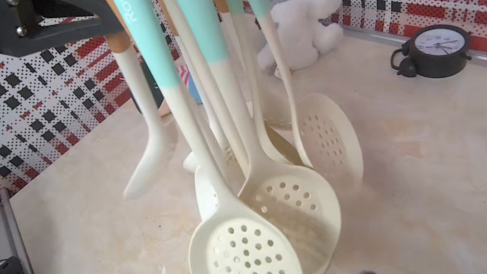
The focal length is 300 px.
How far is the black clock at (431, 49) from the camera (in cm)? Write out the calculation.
Actual size ≈ 9.1 cm
Edges: (431, 26), (431, 77)
Size in the image = 77 − 26 = 51 px
Depth = focal length × actual size ÷ size in the image = 300 × 9.1 ÷ 51 = 53.5 cm
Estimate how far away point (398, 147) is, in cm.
45.1
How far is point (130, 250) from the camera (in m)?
0.482
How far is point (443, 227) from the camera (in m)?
0.367
